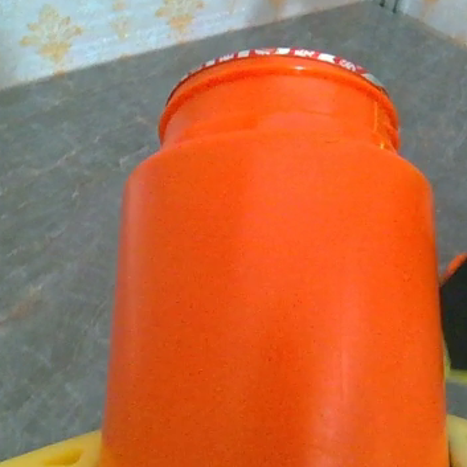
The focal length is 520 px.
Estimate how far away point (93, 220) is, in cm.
38.2
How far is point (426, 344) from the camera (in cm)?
7.1
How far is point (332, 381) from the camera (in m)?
0.062
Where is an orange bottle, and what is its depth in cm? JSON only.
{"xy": [274, 439], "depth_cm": 6.0}
